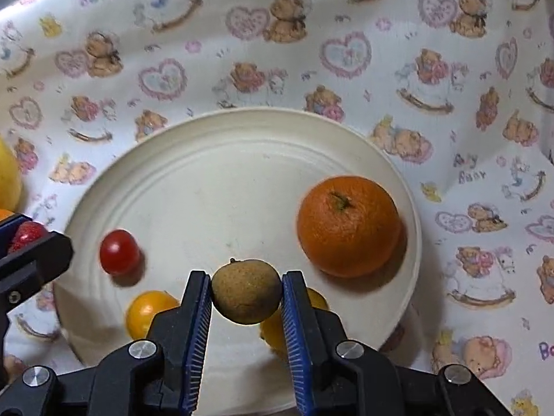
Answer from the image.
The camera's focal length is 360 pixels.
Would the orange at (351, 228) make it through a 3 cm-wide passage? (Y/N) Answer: N
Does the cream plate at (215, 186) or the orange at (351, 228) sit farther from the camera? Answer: the cream plate
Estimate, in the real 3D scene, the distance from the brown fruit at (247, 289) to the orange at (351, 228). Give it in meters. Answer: approx. 0.059 m
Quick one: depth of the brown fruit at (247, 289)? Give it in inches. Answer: approx. 4.4 in
